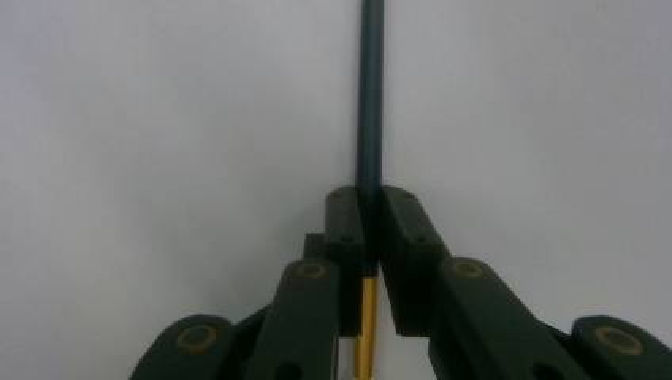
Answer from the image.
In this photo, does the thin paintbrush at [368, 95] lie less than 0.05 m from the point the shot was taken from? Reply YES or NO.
NO.
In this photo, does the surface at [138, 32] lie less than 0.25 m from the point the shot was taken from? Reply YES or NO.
YES.
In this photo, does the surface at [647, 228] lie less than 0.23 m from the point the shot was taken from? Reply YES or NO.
YES.
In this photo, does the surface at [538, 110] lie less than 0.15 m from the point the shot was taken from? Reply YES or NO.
YES.
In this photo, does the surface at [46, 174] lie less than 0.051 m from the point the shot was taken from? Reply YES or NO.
NO.
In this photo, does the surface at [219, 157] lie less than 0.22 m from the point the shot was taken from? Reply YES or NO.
YES.
